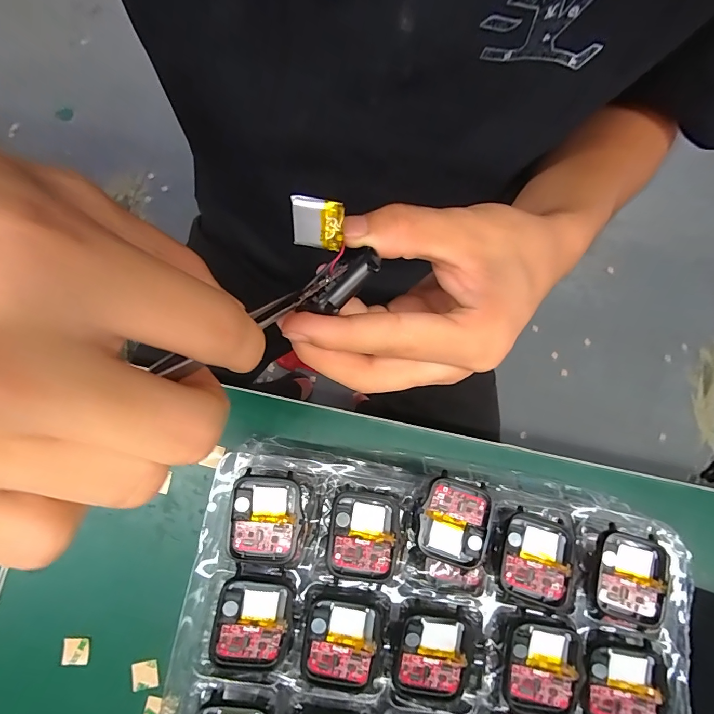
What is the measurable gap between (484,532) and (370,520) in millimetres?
61

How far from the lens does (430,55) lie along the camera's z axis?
232 millimetres

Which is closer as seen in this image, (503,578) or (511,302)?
(511,302)

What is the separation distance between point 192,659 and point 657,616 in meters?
0.243

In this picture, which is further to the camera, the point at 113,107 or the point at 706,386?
the point at 113,107

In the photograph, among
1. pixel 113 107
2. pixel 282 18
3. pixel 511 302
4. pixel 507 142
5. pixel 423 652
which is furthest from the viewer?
pixel 113 107

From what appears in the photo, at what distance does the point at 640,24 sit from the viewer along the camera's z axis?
0.718 feet

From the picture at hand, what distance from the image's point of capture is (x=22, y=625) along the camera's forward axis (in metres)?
0.219

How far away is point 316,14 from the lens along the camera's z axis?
21.8 centimetres

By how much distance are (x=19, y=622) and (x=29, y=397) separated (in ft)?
0.858

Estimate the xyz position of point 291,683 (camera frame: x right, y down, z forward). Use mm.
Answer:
(-33, 163, 182)

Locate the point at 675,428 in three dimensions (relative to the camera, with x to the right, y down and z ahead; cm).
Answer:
(76.1, 18.0, 98.0)

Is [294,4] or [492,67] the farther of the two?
[492,67]

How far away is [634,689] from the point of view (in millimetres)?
199

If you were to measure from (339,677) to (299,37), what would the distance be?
339 millimetres

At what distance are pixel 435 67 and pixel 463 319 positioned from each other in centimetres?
16.6

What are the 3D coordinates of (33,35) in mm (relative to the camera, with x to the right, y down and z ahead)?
(-1004, -986, 1200)

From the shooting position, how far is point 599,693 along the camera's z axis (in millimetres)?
198

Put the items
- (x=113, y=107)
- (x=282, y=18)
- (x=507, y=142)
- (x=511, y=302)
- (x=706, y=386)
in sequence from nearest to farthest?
(x=511, y=302)
(x=282, y=18)
(x=507, y=142)
(x=706, y=386)
(x=113, y=107)

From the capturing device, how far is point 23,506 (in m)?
0.086

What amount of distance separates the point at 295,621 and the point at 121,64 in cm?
153.5

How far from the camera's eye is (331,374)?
174mm

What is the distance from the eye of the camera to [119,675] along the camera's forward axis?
0.721 feet
